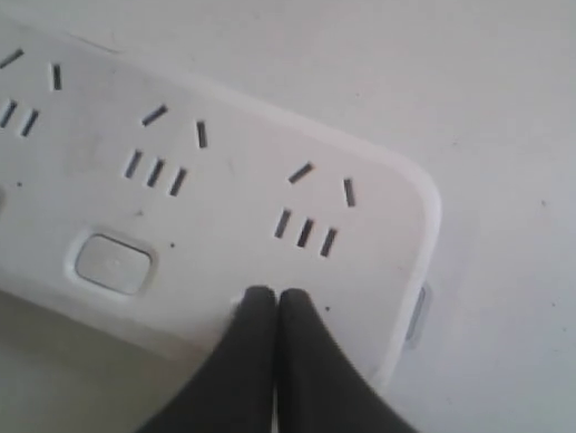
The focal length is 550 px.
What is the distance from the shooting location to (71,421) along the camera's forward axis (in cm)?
13.7

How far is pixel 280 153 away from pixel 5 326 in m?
0.09

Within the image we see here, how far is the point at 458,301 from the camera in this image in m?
0.16

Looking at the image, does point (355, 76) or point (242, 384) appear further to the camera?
point (355, 76)

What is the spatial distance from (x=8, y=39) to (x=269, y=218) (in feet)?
0.24

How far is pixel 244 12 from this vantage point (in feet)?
0.61

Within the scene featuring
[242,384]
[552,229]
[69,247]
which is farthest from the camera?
[552,229]

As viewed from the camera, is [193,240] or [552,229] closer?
[193,240]

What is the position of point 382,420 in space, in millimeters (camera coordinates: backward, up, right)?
(-80, -29, 14)

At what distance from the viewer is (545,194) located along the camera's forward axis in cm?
17.7

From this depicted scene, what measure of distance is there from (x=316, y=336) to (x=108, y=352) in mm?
66

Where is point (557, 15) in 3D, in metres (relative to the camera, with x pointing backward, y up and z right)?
(-0.199, 0.072, 0.096)

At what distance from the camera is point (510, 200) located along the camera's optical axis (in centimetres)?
17.5

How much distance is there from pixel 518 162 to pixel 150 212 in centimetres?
12.2

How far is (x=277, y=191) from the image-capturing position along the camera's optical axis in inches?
4.91

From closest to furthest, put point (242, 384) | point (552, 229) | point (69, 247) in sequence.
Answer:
point (242, 384), point (69, 247), point (552, 229)

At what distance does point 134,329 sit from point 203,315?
14 mm

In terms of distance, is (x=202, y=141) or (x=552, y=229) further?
(x=552, y=229)

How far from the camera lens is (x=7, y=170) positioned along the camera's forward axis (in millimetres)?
119

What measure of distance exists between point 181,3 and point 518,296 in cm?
14.2

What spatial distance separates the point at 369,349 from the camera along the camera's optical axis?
118mm

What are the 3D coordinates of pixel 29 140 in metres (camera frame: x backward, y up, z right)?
(-0.122, 0.017, -0.057)

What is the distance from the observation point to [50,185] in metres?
0.12
